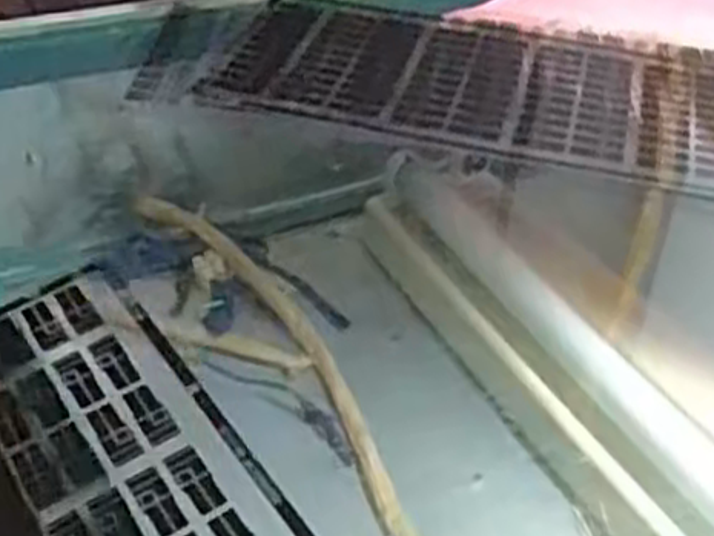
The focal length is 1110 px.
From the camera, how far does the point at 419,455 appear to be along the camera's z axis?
0.59 meters

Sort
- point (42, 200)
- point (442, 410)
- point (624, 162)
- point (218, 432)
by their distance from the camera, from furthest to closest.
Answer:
point (42, 200) → point (442, 410) → point (624, 162) → point (218, 432)

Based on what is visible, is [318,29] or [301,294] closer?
[318,29]

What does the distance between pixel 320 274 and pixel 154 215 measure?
0.11m

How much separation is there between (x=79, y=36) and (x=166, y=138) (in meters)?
0.12

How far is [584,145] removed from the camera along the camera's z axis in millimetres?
515

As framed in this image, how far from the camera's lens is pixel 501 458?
57.8 centimetres

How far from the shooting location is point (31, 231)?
796mm

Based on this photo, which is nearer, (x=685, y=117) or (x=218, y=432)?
(x=218, y=432)

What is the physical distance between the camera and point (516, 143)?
513 mm

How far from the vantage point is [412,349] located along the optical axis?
0.65 meters

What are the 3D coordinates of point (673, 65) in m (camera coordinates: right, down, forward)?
(0.172, -0.110, 0.589)

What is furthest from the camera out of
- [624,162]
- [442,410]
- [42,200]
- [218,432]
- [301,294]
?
[42,200]

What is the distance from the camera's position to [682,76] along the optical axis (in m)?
0.58

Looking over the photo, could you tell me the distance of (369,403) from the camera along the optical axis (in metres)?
0.63

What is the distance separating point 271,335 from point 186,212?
106 millimetres

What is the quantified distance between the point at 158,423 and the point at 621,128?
291 mm

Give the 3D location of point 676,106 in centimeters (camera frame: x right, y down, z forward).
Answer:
(16.0, -8.1, 54.3)

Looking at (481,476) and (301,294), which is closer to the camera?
(481,476)

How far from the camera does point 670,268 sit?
92.2 cm

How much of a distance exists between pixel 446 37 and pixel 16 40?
22.0 cm

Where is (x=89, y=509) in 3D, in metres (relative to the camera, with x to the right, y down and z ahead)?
(-0.075, 0.068, 0.317)

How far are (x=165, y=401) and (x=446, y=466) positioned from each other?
10.49 inches
